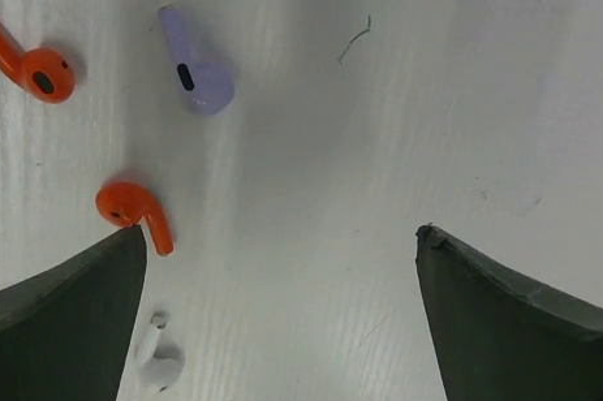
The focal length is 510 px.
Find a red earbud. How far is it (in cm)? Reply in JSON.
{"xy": [133, 206], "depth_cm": 16.2}
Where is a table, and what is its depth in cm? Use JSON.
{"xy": [495, 21], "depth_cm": 16.8}
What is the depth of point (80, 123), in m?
0.154
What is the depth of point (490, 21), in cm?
16.8
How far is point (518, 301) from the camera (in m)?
0.089
